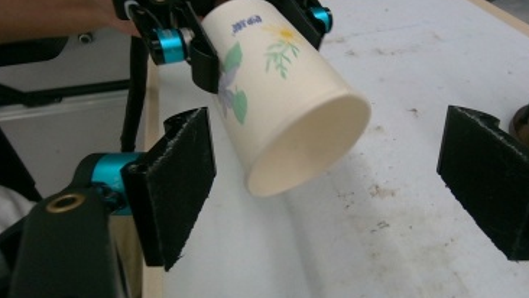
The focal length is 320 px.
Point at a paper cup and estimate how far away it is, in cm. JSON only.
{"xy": [297, 115], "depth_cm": 11.8}
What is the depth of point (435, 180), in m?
0.27
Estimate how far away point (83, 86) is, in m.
1.36
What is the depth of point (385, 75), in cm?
37.7
